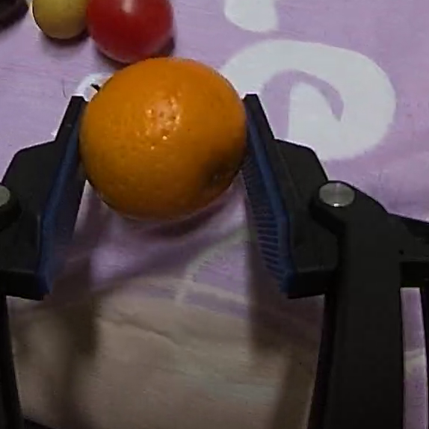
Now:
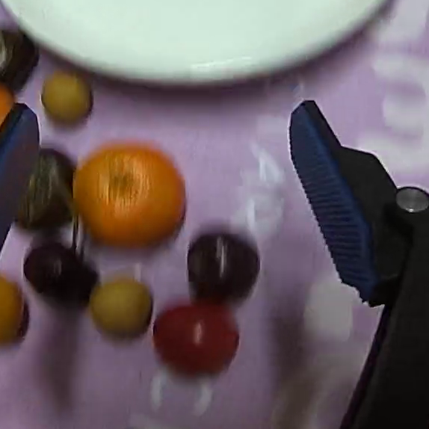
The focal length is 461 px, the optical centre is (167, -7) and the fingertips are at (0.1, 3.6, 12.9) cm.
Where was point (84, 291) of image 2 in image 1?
[17, 3]
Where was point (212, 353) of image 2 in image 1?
[146, 25]
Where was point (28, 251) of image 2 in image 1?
out of view
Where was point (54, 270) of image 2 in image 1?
out of view
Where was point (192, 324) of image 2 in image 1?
out of view
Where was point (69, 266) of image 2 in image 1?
out of view
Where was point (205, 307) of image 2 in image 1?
out of view
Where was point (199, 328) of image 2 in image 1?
out of view
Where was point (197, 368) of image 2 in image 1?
[135, 49]
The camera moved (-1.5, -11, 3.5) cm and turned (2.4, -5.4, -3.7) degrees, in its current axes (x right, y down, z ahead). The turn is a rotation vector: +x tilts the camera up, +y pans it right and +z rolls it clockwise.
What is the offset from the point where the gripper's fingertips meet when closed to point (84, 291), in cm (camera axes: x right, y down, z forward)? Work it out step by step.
Same point in image 1: (17, 3)
Lens distortion: too large to triangulate
Depth ~ 15.1 cm
Right of the camera ~ -3.3 cm
Down from the camera ~ 11.7 cm
Offset = (right, down, depth) - fingertips = (-3.3, 11.7, 15.1) - (0.1, 3.6, 12.9) = (-3.4, 8.1, 2.2) cm
Between the fingers? no
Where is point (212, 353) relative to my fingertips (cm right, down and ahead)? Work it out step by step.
Same point in image 1: (146, 25)
Lens distortion: too large to triangulate
Depth ~ 12.1 cm
Right of the camera ~ 1.5 cm
Down from the camera ~ 12.3 cm
Offset = (right, down, depth) - fingertips = (1.5, 12.3, 12.1) - (0.1, 3.6, 12.9) = (1.4, 8.7, -0.8) cm
Between the fingers? no
